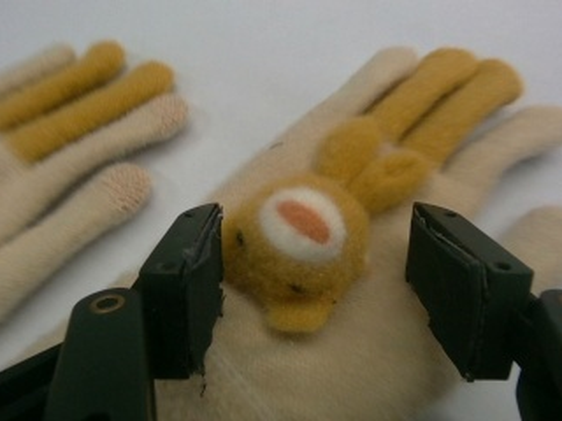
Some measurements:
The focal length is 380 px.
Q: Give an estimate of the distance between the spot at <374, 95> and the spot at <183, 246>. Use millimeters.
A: 104 mm
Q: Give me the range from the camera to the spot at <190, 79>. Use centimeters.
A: 17.0 cm
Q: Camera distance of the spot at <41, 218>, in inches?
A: 5.4 in
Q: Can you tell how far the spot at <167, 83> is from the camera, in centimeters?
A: 15.8 cm
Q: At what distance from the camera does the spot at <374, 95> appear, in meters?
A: 0.149 m
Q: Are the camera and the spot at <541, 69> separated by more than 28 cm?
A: no
